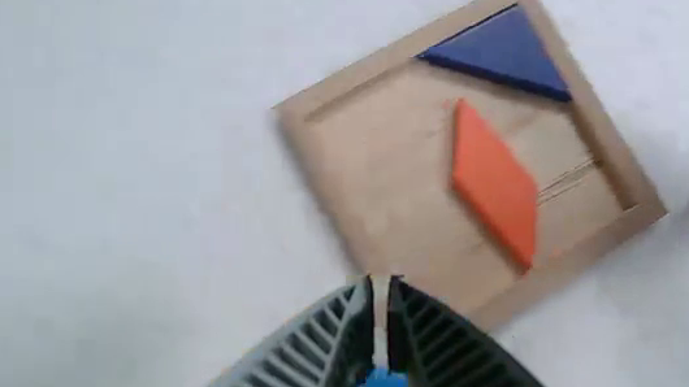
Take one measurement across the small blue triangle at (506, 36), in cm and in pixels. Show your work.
Physical size ≈ 3.7 cm
Endpoints: (494, 80), (515, 5)
Size in pixels = √((515 − 494)² + (80 − 5)²) = 78 px
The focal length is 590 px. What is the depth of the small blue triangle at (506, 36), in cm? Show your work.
Distance = focal length × physical size / size in pixels = 590 × 3.7 / 78 = 28.0 cm
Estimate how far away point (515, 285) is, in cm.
24.7
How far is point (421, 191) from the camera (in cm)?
25.3
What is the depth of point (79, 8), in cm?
26.4
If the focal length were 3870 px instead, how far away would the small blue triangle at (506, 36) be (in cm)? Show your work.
Distance = focal length × physical size / size in pixels = 3870 × 3.7 / 78 = 183.6 cm
